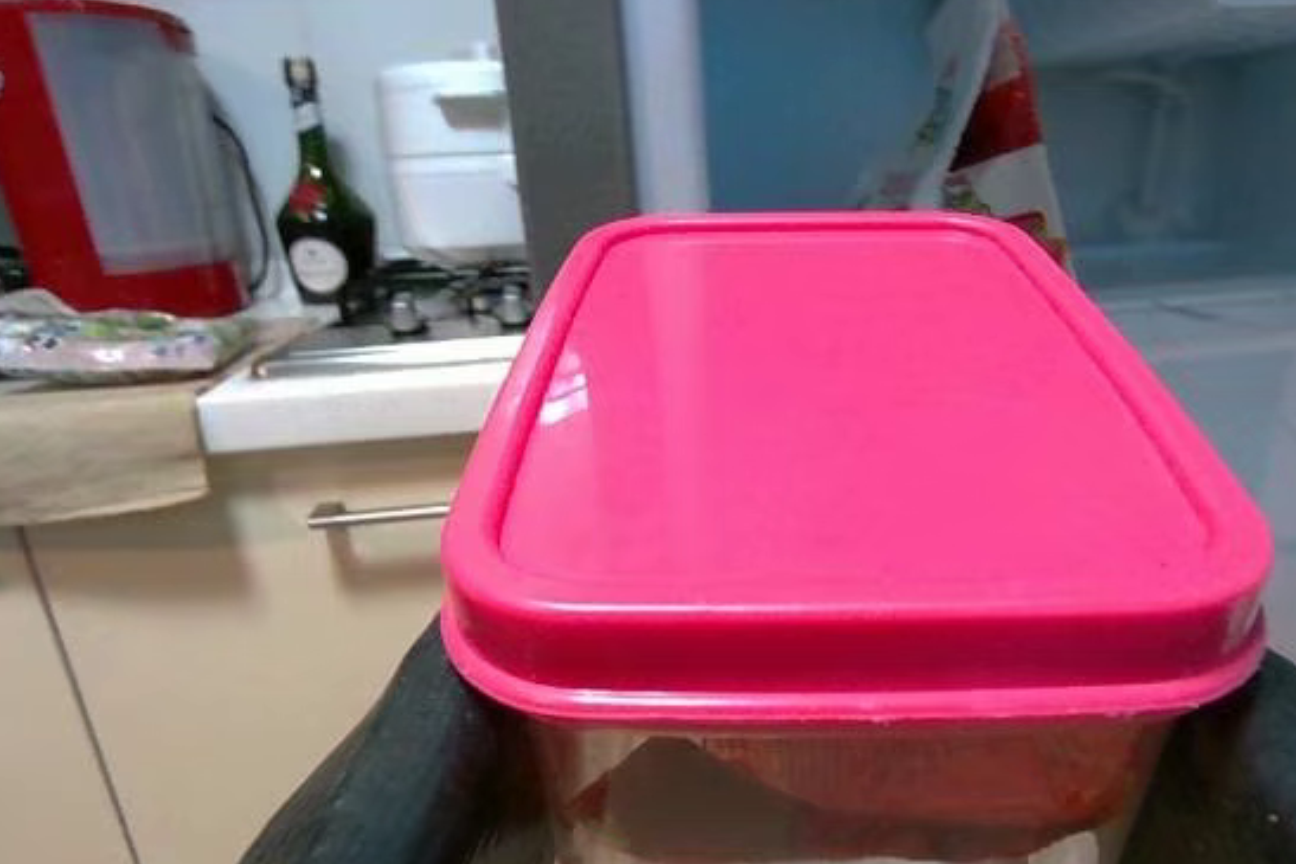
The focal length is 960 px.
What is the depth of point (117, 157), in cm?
84.6
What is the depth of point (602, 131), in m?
0.18
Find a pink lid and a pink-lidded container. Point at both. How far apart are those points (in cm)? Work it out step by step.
Pink lid: at (809, 467), depth ≈ 8.0 cm
Pink-lidded container: at (851, 571), depth ≈ 6.6 cm
Offset in the image plane ≈ 0.8 cm
Depth offset = 8.0 - 6.6 = 1.4 cm
Distance = sqrt(offset in the image plane^2 + depth offset^2) = sqrt(0.8^2 + 1.4^2) = 1.6 cm
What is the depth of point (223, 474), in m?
0.61
